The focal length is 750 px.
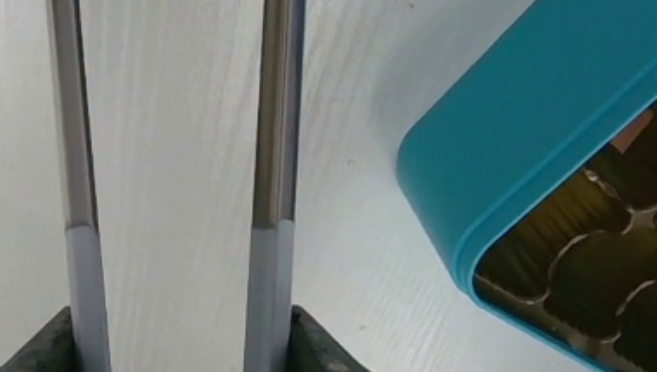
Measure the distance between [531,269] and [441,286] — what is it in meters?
0.07

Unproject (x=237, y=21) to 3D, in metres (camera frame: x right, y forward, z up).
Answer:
(-0.028, 0.225, 0.049)

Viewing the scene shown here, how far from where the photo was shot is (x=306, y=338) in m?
0.12

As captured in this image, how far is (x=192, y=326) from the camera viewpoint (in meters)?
0.30

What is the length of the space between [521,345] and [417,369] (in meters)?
0.05

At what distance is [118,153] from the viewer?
0.24m

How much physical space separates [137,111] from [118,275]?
0.07 metres

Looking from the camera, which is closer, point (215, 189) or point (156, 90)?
point (156, 90)

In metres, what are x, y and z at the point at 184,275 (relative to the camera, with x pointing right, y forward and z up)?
(-0.055, 0.280, -0.034)

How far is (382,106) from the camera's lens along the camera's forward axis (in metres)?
0.26

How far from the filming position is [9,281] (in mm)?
259

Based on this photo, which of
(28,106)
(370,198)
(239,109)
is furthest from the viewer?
(370,198)

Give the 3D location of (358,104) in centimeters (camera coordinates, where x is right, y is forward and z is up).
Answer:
(0.9, 25.5, 2.7)

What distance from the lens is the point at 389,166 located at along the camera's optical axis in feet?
0.90

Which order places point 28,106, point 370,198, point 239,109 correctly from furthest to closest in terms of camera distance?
point 370,198 → point 239,109 → point 28,106

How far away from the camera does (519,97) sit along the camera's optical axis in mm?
236

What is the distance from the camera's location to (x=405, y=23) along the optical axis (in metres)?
0.24

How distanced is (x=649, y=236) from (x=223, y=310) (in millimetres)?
153

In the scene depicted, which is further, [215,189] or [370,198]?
[370,198]

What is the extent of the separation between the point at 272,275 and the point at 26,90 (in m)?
0.13

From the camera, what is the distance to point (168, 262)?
0.27m

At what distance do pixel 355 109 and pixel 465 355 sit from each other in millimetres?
150

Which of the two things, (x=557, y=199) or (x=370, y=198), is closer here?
(x=557, y=199)
